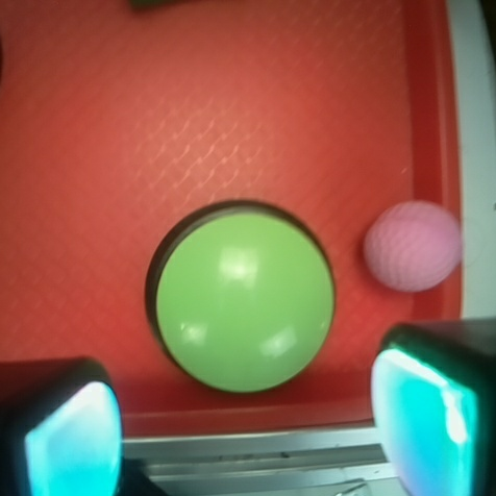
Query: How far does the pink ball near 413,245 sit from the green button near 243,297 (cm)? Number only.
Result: 7.5
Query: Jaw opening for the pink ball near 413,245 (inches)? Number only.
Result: 1.6
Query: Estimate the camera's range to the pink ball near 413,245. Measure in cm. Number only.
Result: 14.3
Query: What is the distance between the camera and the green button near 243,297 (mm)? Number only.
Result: 136
